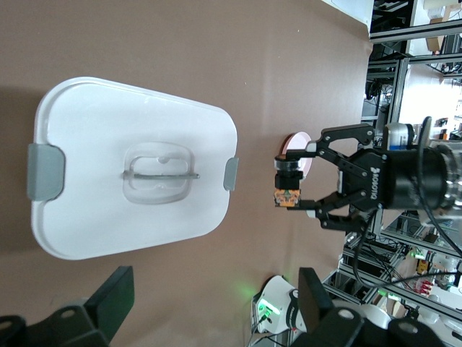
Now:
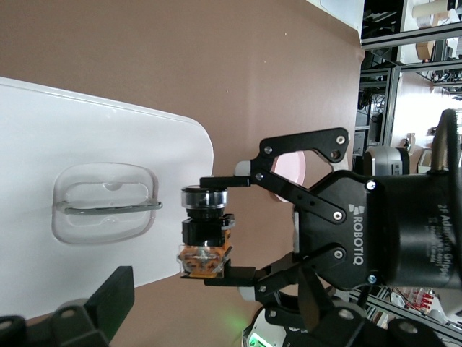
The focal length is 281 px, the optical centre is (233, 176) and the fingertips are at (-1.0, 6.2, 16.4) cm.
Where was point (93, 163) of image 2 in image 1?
[150, 141]
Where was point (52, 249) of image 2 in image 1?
[122, 205]
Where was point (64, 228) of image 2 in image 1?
[129, 190]
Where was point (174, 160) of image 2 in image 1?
[207, 141]
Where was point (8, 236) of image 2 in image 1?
[95, 193]
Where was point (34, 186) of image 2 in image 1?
[112, 158]
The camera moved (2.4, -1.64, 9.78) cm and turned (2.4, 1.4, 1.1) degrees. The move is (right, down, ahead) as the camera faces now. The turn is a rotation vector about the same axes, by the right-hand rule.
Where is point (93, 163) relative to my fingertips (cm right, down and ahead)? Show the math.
In image 1: (150, 141)
Lens distortion: small
With the camera's turn undone = (150, 141) rotated by (-2.4, -1.4, -1.1) degrees = (142, 154)
Disparity in x = 142 - 93 = 49 px
Pixels from centre = 142 - 233 = -91 px
Depth = (focal length * move right - pixels from centre * move ahead) / disparity = (281 * 2.4 - (-91) * 9.78) / 49 = (674.4 - (-889.98)) / 49 = 1564.38 / 49 = 31.9 cm
Right of the camera ~ -16.1 cm
Down from the camera ~ -1.6 cm
Offset = (right, down, depth) - fingertips = (-16.1, -1.6, 31.9) - (-1.0, 6.2, 16.4) = (-15.1, -7.8, 15.5) cm
Is that point where the fingertips would close? no
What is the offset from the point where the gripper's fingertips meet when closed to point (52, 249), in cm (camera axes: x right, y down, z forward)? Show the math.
In image 1: (122, 205)
Lens distortion: small
With the camera's turn undone = (122, 205) rotated by (-2.4, -1.4, -1.1) degrees = (114, 220)
Disparity in x = 114 - 52 = 62 px
Pixels from centre = 114 - 233 = -119 px
Depth = (focal length * move right - pixels from centre * move ahead) / disparity = (281 * 2.4 - (-119) * 9.78) / 62 = (674.4 - (-1163.82)) / 62 = 1838.22 / 62 = 29.6 cm
Right of the camera ~ -19.4 cm
Down from the camera ~ 7.7 cm
Offset = (right, down, depth) - fingertips = (-19.4, 7.7, 29.6) - (-1.0, 6.2, 16.4) = (-18.4, 1.5, 13.2) cm
Is that point where the fingertips would close? no
